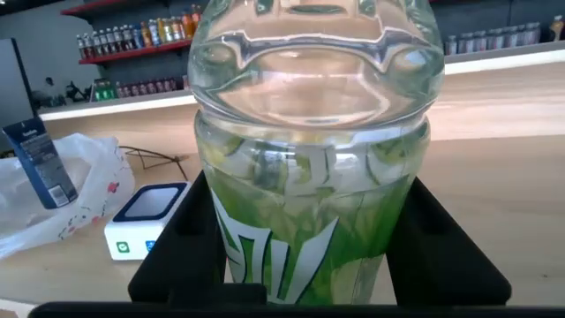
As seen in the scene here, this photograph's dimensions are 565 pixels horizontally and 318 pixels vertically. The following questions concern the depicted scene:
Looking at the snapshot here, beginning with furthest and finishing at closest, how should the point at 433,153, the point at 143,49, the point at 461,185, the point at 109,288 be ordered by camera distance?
the point at 143,49
the point at 433,153
the point at 461,185
the point at 109,288

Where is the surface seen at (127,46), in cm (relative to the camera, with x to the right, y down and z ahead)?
(-116.2, -85.7, 219.0)

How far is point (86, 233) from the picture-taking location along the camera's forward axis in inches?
19.77

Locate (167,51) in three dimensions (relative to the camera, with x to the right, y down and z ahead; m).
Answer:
(-0.871, -0.828, 2.225)

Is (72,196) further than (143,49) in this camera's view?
No

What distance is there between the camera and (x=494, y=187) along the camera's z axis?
0.455 meters

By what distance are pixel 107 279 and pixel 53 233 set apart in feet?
0.500

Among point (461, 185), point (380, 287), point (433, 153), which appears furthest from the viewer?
point (433, 153)

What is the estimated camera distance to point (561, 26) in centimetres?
163.0

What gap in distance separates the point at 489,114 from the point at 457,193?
0.221m

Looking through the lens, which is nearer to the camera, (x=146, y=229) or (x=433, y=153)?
(x=146, y=229)

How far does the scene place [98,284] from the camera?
370 mm

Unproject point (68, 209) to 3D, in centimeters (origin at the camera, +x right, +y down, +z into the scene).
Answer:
(-34.2, 8.2, 46.4)

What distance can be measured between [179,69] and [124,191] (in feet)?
6.228

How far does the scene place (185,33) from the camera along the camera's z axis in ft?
6.875

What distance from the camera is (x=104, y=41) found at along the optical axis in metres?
2.196

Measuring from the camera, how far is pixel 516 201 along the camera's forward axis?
1.360 ft

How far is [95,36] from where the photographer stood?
2.181 metres

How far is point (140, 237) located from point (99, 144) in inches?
13.87

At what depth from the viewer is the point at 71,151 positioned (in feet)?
2.079

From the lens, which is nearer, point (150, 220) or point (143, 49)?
point (150, 220)

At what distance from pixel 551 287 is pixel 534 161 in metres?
0.322

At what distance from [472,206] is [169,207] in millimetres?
439
